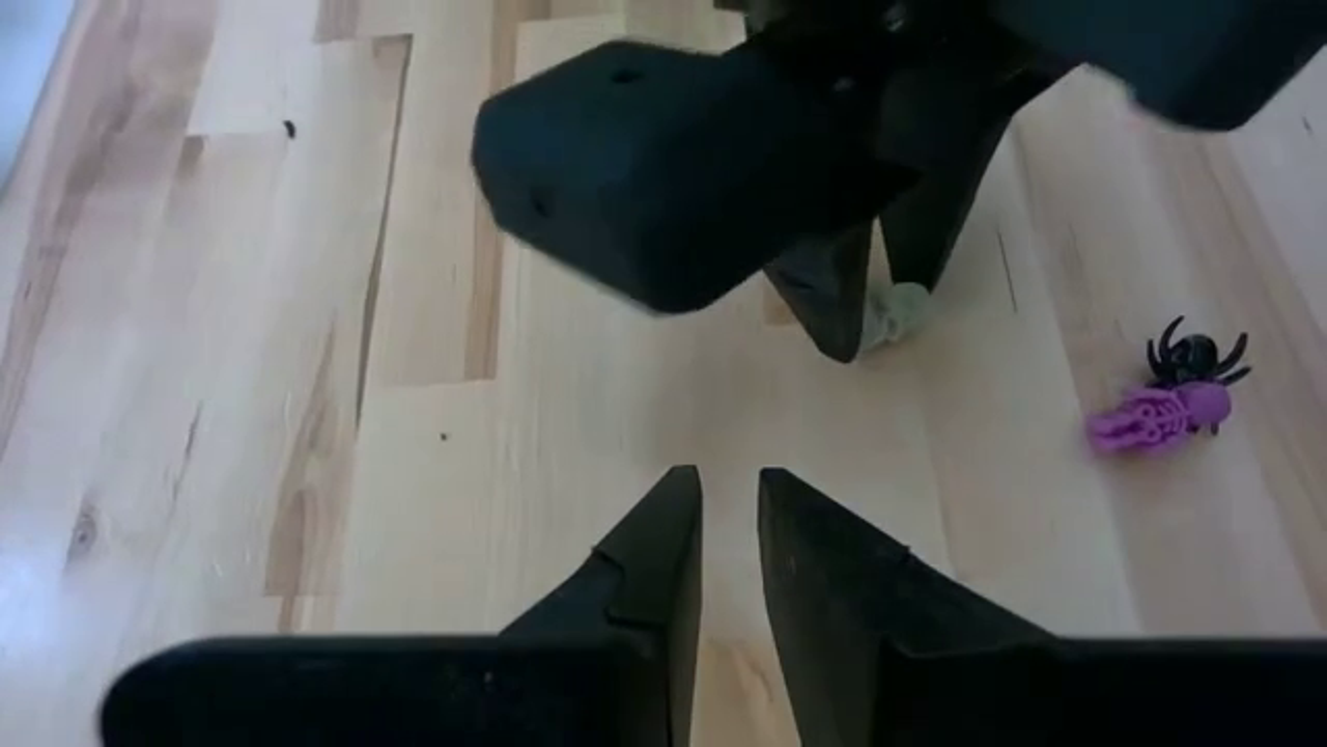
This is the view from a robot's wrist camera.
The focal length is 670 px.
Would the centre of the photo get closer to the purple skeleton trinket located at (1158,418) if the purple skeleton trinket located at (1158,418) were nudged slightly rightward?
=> no
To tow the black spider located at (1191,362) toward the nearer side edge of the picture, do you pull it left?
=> no
